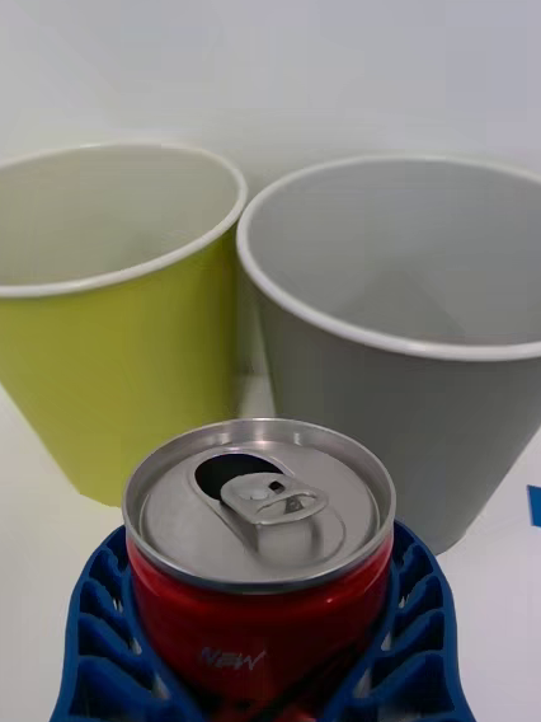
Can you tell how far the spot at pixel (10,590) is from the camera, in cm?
35.7cm

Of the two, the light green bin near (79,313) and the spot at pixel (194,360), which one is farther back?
the spot at pixel (194,360)

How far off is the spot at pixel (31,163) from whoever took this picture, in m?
0.353m

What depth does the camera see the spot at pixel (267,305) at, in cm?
23.7cm

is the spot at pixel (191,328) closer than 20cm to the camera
no

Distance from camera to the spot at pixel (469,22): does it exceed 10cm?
yes

